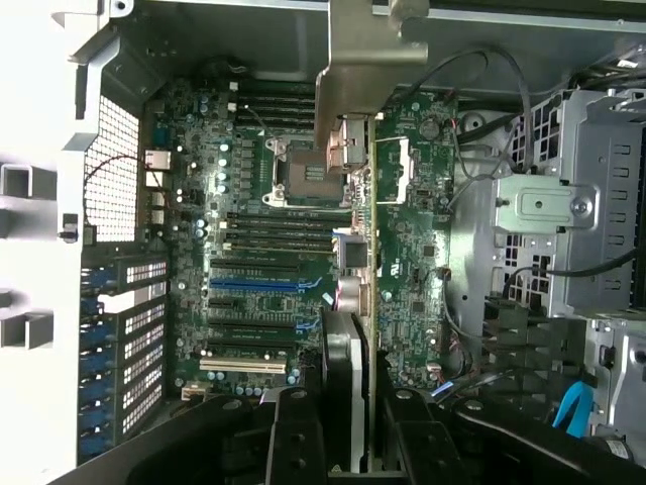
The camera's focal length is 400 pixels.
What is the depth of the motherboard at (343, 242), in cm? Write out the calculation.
Physical size ≈ 29.3 cm
Edges: (162, 237), (448, 246)
Size in pixels = √((448 - 162)² + (246 - 237)²) = 286 px
Distance = focal length × physical size / size in pixels = 400 × 29.3 / 286 = 41.0 cm
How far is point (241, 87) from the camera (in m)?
0.395
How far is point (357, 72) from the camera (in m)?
0.103
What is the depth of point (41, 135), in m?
0.418
